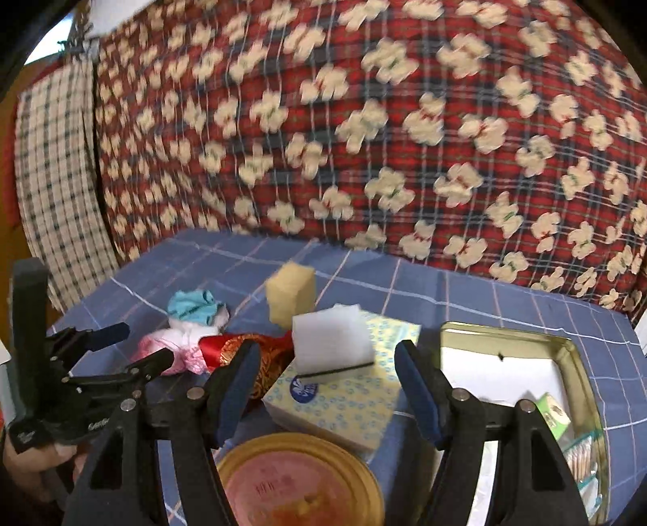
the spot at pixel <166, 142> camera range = 42.5cm
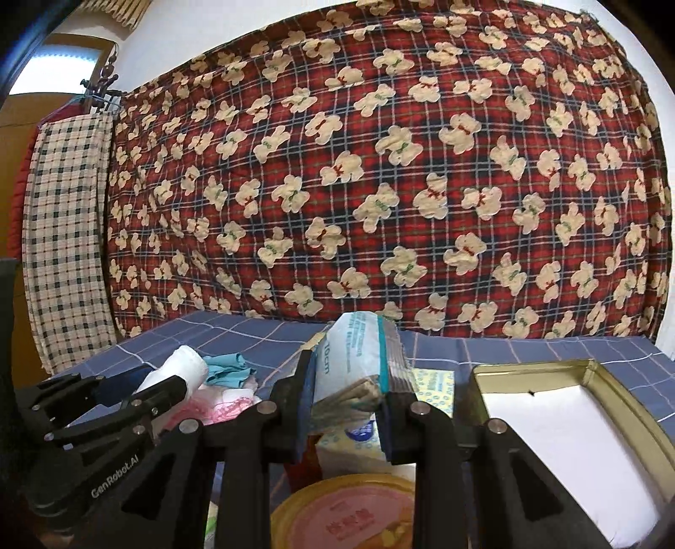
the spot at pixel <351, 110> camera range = 37.9cm
